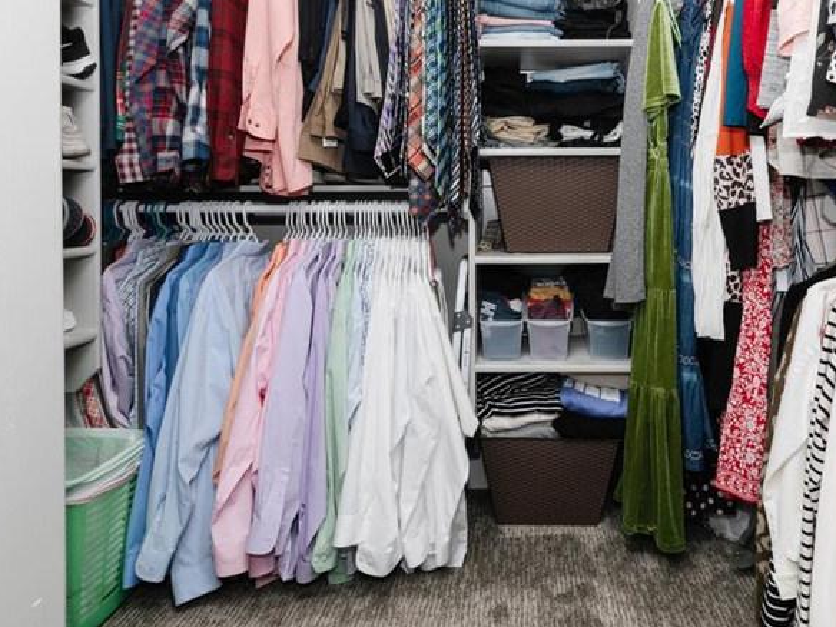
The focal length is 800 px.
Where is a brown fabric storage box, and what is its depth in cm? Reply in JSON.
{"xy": [547, 480], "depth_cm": 222.1}
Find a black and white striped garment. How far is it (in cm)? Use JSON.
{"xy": [816, 468], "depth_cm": 145.0}
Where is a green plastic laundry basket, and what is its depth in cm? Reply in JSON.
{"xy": [96, 524], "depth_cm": 184.3}
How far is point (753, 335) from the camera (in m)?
1.90
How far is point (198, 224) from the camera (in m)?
2.24
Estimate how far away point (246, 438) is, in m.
1.94
